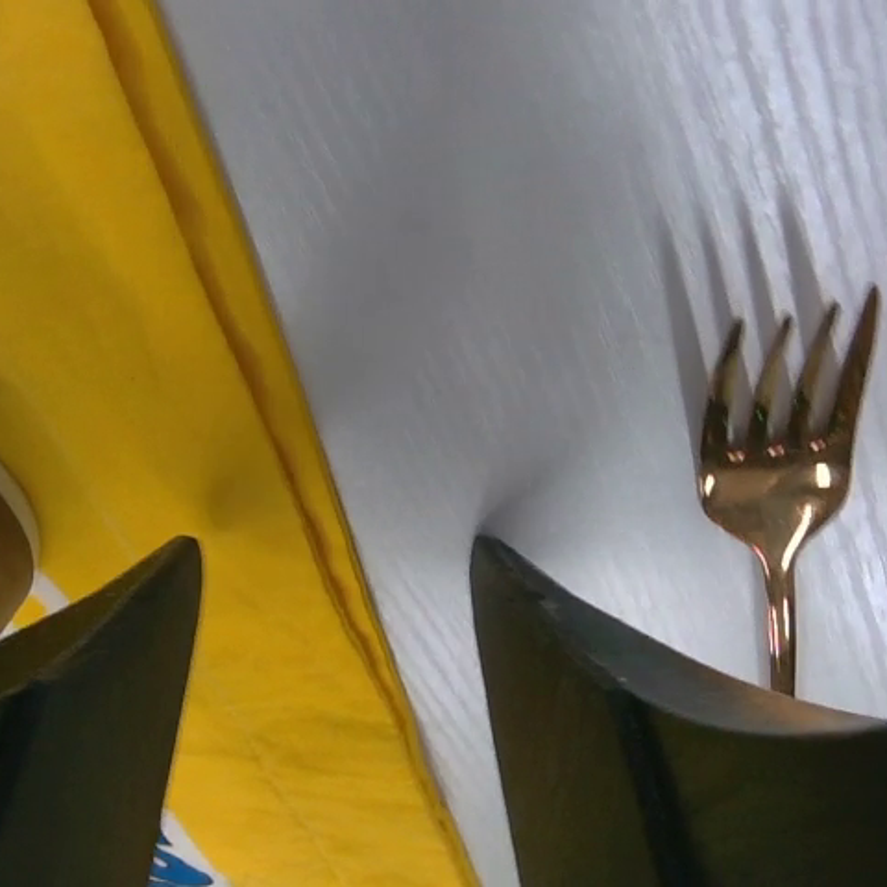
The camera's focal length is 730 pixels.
**Measure the gap from the fingertips to the yellow cloth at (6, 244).
(A) 15.6 cm
(B) 29.5 cm
(C) 8.3 cm
(D) 55.7 cm**
(C)

**Would you say the fork is left or right of the gripper?
(A) right
(B) left**
(A)

